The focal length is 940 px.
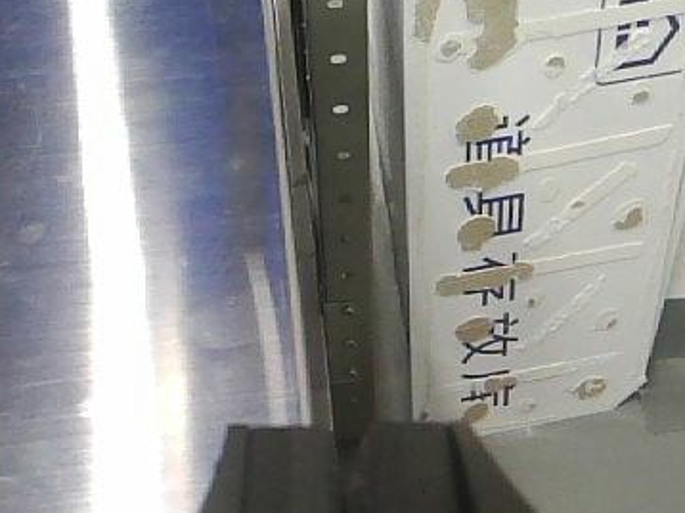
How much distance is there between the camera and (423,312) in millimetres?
1024

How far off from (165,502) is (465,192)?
748mm

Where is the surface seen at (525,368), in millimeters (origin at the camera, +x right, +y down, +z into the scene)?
(211, 129, 1103)

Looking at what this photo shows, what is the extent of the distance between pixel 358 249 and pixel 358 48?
0.722 feet

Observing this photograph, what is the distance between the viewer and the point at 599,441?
1.155 meters

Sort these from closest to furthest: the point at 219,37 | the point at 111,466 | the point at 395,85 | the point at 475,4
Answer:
the point at 111,466, the point at 219,37, the point at 475,4, the point at 395,85

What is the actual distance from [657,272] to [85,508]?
0.935 meters

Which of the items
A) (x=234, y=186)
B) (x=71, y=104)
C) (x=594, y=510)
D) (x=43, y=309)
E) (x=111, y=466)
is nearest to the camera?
(x=111, y=466)

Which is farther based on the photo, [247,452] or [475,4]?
[475,4]

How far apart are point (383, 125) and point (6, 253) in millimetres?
771

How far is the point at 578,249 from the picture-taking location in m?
1.010

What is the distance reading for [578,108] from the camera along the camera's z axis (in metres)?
0.899

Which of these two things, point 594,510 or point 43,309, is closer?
point 43,309

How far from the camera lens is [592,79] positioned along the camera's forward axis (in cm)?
88.3

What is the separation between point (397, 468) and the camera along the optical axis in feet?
0.324

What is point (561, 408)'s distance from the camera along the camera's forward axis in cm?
115.8

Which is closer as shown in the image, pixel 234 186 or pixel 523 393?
pixel 234 186

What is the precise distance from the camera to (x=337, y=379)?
1.046 m

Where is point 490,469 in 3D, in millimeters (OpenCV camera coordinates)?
(15, 22, 99)

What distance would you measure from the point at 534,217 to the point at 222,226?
73.0 centimetres

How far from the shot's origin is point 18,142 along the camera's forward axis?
31.3cm

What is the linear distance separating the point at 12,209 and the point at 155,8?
12.3 centimetres

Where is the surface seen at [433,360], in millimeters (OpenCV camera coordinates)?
(102, 117, 1070)
